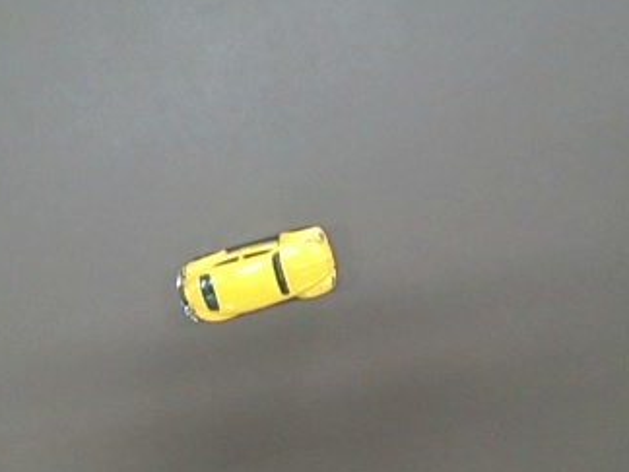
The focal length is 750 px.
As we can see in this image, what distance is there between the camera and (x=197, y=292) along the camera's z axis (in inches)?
19.97

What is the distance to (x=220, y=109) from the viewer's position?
516 millimetres

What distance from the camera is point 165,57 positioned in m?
0.509

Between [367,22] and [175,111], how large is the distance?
0.474 feet

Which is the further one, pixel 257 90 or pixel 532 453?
pixel 532 453

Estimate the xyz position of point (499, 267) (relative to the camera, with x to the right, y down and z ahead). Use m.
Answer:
(0.130, 0.022, 0.541)

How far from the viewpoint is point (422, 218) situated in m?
0.533

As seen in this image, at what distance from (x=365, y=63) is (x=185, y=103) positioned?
127 millimetres

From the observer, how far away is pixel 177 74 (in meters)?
0.511

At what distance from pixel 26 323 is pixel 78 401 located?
0.068 metres

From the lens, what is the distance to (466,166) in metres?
0.531

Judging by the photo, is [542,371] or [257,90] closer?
[257,90]

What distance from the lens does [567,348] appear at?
55.1 cm

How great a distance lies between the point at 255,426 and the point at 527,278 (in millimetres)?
221

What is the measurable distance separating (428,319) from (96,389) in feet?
0.799

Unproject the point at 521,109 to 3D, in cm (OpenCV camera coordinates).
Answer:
(14.2, -8.7, 52.8)

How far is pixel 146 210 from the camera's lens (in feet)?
1.710

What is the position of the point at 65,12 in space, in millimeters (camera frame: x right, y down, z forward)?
(-170, -152, 501)

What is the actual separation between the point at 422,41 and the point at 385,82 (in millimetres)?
37

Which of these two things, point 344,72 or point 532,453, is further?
point 532,453

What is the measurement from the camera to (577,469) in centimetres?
56.2
